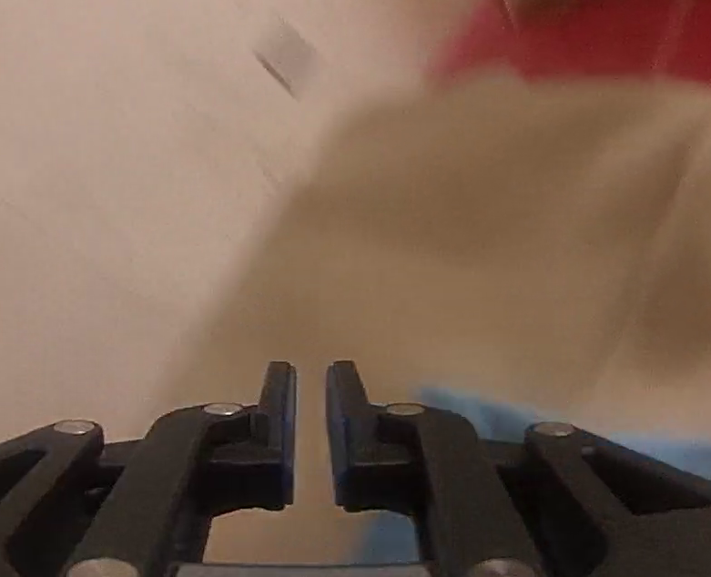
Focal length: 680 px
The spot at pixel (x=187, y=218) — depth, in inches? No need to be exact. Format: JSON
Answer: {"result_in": 39}
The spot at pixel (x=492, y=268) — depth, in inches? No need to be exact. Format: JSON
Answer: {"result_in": 7}
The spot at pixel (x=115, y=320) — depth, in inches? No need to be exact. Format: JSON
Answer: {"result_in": 38}
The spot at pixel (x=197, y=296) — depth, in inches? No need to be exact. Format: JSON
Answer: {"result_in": 40}
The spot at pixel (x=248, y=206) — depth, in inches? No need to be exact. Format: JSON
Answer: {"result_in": 41}
